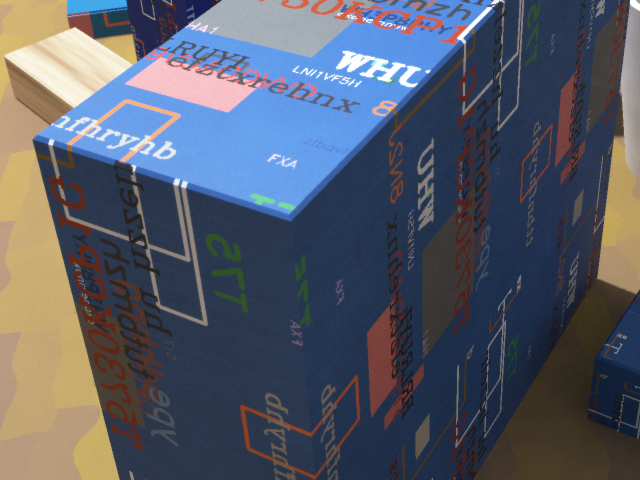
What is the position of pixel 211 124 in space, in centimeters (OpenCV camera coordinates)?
(-2.1, -2.2, 22.1)

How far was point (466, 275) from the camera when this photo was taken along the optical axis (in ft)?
0.939

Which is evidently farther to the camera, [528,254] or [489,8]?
[528,254]

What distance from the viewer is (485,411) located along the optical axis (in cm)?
33.7

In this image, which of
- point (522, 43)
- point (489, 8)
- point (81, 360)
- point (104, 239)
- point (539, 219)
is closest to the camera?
point (104, 239)

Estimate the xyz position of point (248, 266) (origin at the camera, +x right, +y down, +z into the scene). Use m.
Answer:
(-0.013, 0.005, 0.209)

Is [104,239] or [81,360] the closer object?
[104,239]

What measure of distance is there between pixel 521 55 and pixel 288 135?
0.279ft

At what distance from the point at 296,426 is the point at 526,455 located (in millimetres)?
144

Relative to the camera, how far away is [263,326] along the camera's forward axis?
0.712 feet

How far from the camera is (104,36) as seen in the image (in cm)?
59.2

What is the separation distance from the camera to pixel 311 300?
0.212 meters

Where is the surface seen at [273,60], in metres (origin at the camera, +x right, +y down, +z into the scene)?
(-0.010, -0.038, 0.239)

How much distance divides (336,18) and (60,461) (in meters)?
0.185

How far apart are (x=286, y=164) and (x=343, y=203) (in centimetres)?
1.3

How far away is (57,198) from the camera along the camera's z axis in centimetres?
22.9

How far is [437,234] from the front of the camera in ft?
0.853

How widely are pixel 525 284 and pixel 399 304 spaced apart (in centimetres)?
9.5

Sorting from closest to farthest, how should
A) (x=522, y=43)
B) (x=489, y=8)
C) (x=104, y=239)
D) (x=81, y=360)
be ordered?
(x=104, y=239)
(x=489, y=8)
(x=522, y=43)
(x=81, y=360)

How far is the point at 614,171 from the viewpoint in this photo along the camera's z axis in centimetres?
47.0

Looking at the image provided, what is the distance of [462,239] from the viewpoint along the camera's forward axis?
276 mm

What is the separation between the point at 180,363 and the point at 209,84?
0.193 feet
